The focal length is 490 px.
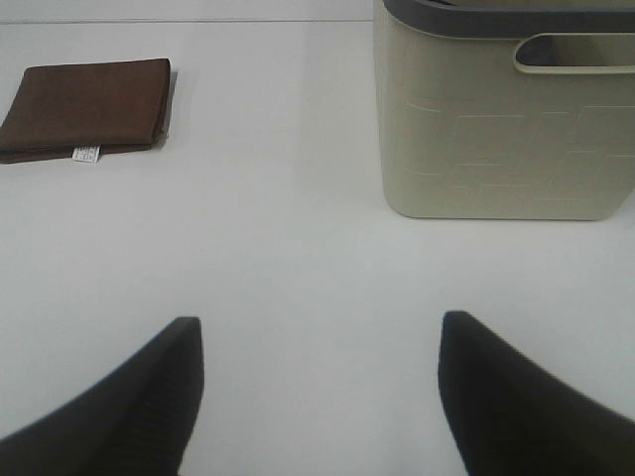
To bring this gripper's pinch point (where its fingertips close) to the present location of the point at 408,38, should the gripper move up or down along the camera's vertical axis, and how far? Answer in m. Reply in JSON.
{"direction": "up", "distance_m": 0.151}

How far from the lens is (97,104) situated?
0.545m

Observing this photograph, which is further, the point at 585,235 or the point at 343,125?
the point at 343,125

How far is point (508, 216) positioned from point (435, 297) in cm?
11.3

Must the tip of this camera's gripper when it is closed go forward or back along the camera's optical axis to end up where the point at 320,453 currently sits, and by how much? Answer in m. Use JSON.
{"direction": "forward", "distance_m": 0.218}

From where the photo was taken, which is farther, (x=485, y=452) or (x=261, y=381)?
(x=261, y=381)

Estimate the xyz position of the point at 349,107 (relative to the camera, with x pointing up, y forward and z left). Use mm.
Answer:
(132, 576, -37)

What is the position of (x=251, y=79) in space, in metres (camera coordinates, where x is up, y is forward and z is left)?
(0.173, 0.609, 0.081)

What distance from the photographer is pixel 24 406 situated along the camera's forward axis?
35.8 centimetres

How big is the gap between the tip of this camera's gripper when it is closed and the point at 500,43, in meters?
0.267

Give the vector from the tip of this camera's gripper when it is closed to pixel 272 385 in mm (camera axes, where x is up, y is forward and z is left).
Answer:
(-90, 248, 34)

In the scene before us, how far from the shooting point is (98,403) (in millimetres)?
80

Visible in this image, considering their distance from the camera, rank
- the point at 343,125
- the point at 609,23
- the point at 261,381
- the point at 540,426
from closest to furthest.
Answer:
1. the point at 540,426
2. the point at 609,23
3. the point at 261,381
4. the point at 343,125

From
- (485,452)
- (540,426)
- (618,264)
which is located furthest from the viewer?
(618,264)

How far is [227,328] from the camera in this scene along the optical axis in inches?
15.62

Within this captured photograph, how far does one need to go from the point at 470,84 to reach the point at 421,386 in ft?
0.718

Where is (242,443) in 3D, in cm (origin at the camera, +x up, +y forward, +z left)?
(-15.3, 34.2, 5.1)

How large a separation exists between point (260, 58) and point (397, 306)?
1.269 ft

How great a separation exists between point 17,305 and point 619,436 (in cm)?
44.7

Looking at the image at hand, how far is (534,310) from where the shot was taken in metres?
0.408

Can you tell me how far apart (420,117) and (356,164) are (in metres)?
0.151

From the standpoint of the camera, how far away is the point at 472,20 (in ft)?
0.990

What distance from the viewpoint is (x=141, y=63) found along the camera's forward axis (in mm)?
593

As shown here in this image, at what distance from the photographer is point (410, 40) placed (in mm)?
326

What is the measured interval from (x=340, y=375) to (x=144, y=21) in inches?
22.27

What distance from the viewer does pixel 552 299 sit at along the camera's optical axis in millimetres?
415

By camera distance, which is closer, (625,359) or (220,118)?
(625,359)
